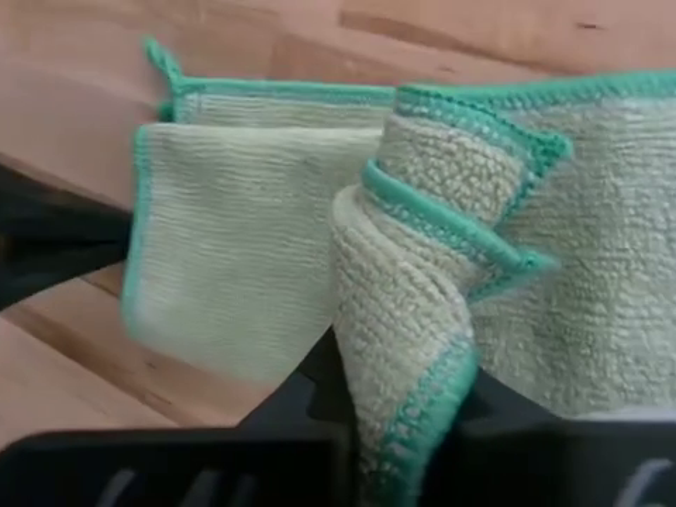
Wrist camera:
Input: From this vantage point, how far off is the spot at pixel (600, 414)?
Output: approximately 5.2 inches
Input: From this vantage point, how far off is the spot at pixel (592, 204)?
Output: approximately 5.0 inches
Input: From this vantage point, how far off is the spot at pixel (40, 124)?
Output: approximately 8.4 inches
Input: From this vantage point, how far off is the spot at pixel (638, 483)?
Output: approximately 1.4 inches
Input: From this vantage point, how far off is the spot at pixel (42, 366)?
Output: approximately 9.4 inches
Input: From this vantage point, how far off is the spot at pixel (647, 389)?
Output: approximately 5.0 inches
